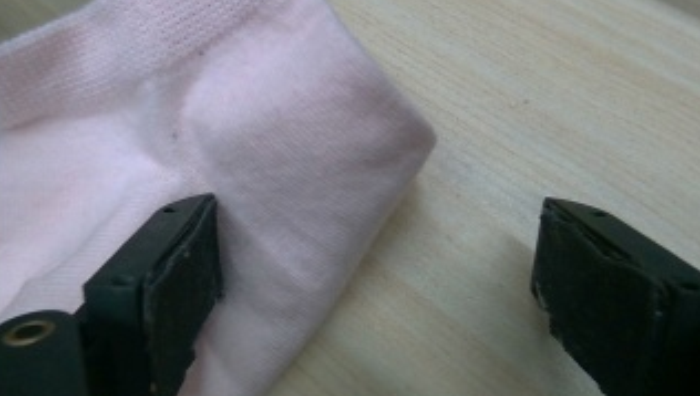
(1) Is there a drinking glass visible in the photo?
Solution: No, there is no drinking glass visible in the photo.
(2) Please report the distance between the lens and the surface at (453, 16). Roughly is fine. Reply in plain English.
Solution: The surface at (453, 16) sits about 13 centimetres away.
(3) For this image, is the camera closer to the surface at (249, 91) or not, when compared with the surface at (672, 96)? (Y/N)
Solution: Y
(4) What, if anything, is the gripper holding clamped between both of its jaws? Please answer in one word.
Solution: Nothing
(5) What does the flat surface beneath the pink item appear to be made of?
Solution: The surface appears to be made of wood or a wood-grain material.
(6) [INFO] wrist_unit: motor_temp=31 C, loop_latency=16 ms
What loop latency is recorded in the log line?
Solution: 16 ms
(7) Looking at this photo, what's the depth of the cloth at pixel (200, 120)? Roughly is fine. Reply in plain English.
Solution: Estimated at 10 centimetres.
